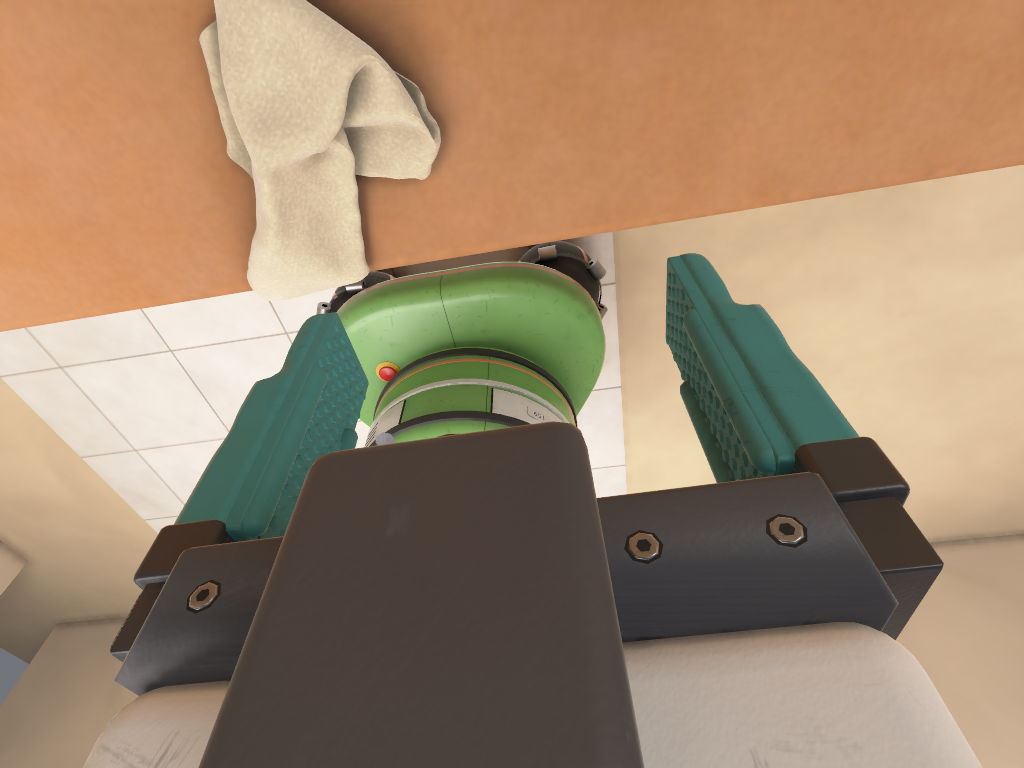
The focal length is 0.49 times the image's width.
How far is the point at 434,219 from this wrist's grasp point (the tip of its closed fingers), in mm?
185

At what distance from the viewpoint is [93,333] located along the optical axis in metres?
1.237

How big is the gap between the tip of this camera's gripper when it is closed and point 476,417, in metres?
0.623

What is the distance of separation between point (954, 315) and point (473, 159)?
1387 mm

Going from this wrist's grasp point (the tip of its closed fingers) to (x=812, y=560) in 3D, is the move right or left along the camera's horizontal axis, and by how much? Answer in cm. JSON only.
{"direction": "right", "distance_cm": 3.8}

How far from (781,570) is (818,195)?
0.319 m

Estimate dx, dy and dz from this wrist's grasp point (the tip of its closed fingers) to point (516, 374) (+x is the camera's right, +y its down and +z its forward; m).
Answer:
(0.010, 0.002, 0.730)

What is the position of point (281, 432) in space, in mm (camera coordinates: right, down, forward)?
(-51, 11, 114)

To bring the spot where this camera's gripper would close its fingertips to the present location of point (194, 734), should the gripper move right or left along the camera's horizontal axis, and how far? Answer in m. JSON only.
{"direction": "left", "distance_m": 0.034}

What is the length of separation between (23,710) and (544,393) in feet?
7.719

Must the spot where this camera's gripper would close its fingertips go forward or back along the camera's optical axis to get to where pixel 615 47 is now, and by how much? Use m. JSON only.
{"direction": "forward", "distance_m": 0.104}

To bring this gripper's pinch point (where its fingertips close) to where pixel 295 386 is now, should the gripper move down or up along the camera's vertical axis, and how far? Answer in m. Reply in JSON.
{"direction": "down", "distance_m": 0.018}

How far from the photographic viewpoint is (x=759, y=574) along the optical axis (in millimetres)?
62

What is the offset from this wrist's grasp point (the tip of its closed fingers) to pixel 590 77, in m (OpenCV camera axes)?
(0.043, -0.141, 0.112)

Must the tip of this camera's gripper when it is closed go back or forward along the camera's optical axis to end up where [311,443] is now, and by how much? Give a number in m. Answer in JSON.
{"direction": "back", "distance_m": 0.031}

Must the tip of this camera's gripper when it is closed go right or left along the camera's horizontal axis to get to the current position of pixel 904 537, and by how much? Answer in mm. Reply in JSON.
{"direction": "right", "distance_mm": 57}

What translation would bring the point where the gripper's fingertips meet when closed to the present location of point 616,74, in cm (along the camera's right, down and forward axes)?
(5.6, -14.2, 11.2)

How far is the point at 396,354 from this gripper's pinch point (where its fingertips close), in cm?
83.0

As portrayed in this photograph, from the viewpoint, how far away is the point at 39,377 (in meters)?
1.321

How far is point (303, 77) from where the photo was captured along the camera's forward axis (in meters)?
0.245
